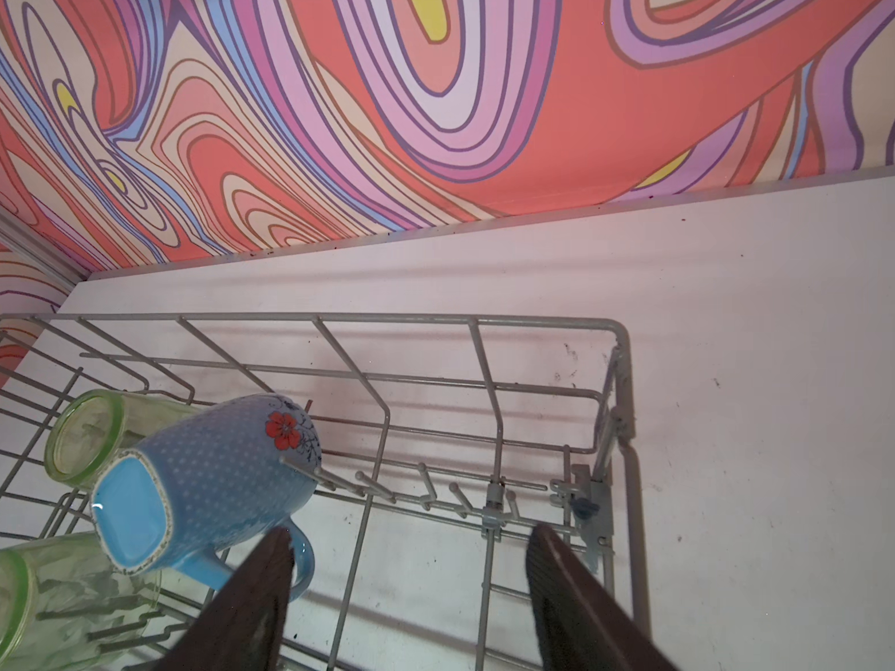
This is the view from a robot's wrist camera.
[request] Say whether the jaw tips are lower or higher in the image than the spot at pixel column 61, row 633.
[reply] In the image, the jaw tips appear higher than the spot at pixel column 61, row 633.
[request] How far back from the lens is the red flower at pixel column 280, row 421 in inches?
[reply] About 9.5 inches.
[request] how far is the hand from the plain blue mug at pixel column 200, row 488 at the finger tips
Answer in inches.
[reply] My estimate: 5.2 inches.
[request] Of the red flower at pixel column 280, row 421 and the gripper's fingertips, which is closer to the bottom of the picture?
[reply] The gripper's fingertips are closer to the bottom edge than the red flower at pixel column 280, row 421.
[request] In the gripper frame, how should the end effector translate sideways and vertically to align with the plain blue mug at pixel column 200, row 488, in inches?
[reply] The gripper should go 3.7 inches left and 2.4 inches down.
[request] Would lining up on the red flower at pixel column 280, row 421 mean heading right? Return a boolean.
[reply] false
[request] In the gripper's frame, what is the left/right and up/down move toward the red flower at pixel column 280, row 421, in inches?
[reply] The in-plane displacement from the gripper axis to the red flower at pixel column 280, row 421 amounts to 2.9 inches left and 2.8 inches down.
